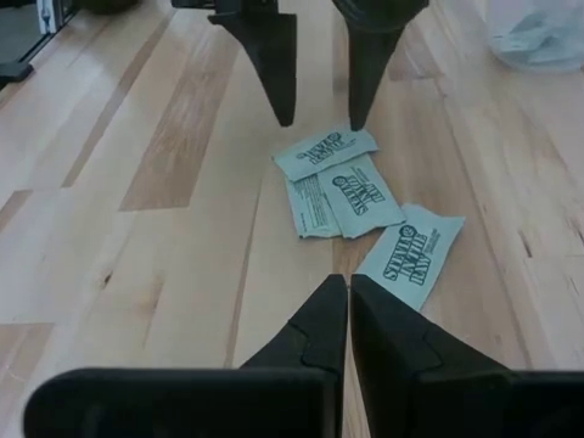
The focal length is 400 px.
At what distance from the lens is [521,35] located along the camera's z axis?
10.49 inches

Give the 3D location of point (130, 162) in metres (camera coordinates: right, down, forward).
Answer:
(-0.110, -0.039, 0.279)

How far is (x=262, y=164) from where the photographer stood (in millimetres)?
254

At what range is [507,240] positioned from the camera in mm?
186

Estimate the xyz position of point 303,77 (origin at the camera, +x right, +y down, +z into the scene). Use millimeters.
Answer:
(9, -111, 316)

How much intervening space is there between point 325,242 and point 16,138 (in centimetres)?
27.6

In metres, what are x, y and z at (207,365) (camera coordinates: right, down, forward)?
(-0.036, 0.062, 0.172)

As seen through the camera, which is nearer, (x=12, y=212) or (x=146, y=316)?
(x=146, y=316)

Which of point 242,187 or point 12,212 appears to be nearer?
point 242,187

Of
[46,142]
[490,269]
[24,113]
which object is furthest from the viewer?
[24,113]

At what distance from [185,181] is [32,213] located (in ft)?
0.33

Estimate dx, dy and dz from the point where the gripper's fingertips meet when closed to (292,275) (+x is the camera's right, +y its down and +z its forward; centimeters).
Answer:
(-1.5, 0.8, 8.6)

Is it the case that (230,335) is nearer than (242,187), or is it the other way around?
(230,335)

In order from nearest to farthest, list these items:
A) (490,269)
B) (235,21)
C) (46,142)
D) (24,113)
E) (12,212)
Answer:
(490,269) → (235,21) → (12,212) → (46,142) → (24,113)

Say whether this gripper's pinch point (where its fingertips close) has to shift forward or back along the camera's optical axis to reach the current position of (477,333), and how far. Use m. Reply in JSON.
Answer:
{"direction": "forward", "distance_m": 0.051}

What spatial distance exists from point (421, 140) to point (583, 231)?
0.10 metres

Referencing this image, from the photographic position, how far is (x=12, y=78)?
392 mm

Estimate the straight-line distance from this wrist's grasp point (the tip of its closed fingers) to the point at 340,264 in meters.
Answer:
0.09

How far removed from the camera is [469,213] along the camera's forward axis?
0.658 ft

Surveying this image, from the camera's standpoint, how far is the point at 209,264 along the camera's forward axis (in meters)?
0.21

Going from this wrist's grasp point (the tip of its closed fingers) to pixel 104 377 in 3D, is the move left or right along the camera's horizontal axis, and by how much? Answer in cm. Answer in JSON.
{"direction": "left", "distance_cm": 3.3}

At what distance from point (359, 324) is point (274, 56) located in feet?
0.66

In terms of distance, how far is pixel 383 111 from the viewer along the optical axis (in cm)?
27.0

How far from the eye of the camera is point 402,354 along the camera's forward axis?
0.07m

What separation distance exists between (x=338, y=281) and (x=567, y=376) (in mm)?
67

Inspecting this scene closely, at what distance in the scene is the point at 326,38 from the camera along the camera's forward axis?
356 millimetres
